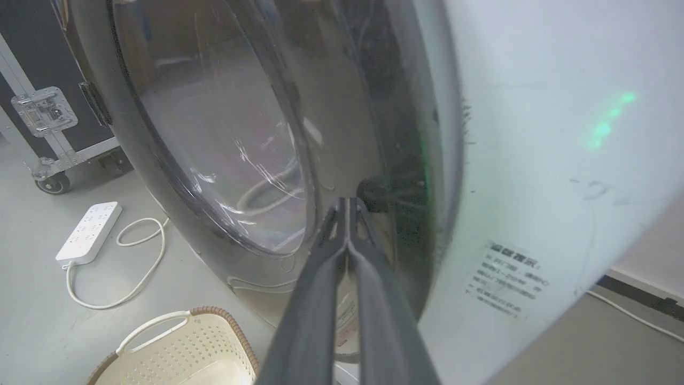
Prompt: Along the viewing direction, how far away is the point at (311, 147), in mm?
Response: 133 mm, roughly.

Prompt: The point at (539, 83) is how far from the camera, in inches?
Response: It's roughly 3.3 in from the lens.

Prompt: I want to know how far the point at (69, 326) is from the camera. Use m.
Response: It's roughly 0.569 m from the lens.

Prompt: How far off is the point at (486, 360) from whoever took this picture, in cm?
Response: 17.5 cm.

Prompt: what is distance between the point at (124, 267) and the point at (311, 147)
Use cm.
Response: Somewhere around 84.4 cm.

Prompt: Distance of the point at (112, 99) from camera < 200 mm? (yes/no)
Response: No

